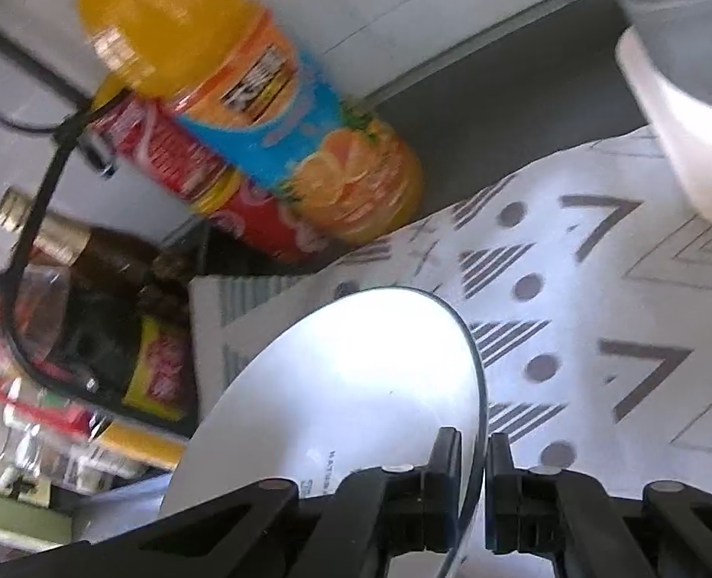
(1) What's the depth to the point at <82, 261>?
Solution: 0.370 m
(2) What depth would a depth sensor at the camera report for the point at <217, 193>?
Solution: 0.372 m
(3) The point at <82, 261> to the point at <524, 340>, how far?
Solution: 0.298 m
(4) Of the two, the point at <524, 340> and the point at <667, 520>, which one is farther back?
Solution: The point at <524, 340>
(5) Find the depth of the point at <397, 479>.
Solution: 0.096 m
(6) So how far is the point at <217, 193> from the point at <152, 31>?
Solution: 0.136 m
